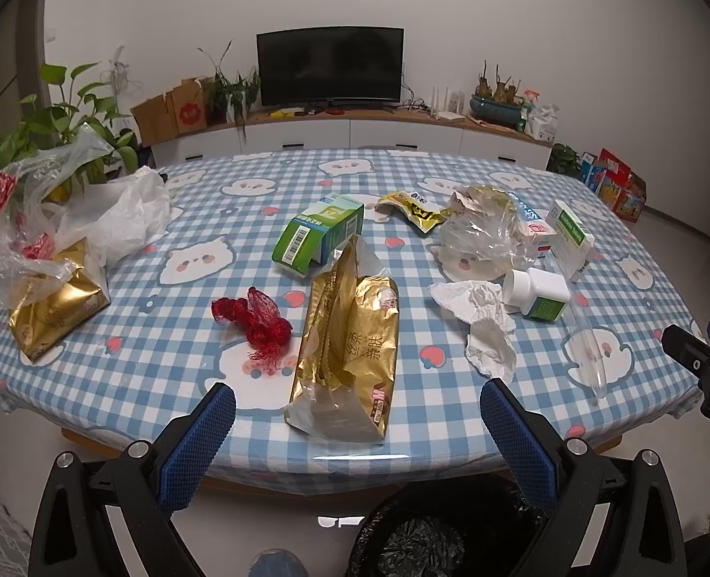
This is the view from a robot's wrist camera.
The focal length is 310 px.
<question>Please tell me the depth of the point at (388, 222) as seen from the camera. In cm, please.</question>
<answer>40.4 centimetres</answer>
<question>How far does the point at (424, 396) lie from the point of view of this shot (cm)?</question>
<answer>22.8 centimetres</answer>
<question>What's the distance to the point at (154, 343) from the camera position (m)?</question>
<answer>0.256 metres</answer>
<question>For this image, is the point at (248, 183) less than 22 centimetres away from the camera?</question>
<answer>no</answer>
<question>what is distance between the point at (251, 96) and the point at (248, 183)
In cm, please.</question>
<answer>118.8 centimetres</answer>
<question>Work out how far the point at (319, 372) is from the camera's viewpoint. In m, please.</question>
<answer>0.169 metres</answer>
